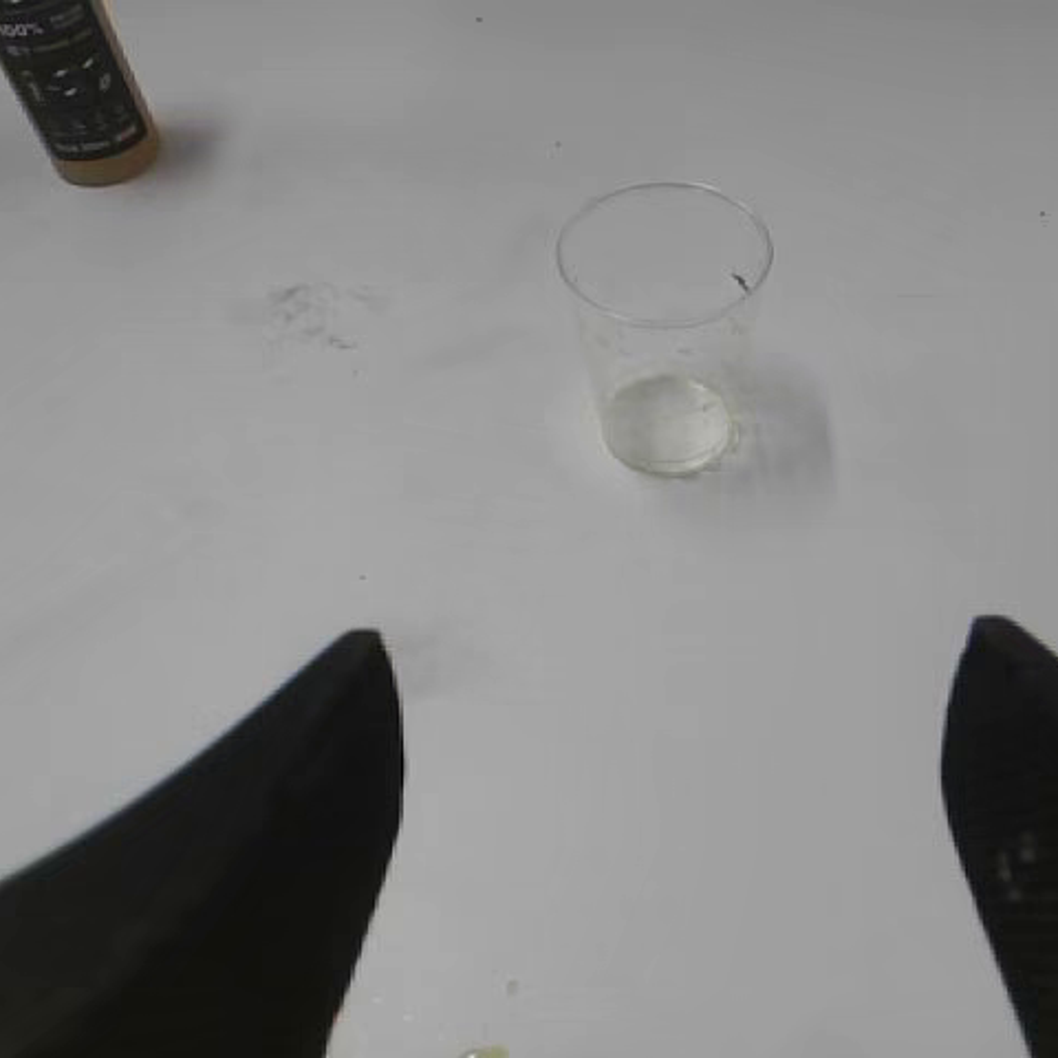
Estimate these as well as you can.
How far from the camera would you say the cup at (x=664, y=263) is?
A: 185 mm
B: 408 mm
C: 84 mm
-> B
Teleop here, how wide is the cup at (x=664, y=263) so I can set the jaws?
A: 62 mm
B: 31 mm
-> A
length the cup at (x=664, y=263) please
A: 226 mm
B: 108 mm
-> B
